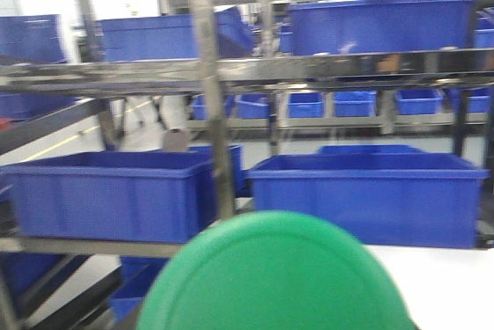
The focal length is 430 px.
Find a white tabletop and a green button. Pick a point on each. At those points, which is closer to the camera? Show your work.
White tabletop: at (492, 308), depth ≈ 65.0 cm
Green button: at (276, 323), depth ≈ 6.7 cm
Depths: 6.7 < 65.0
Closer: green button
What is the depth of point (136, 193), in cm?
96.2
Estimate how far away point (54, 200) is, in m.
1.017
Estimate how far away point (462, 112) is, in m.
1.448
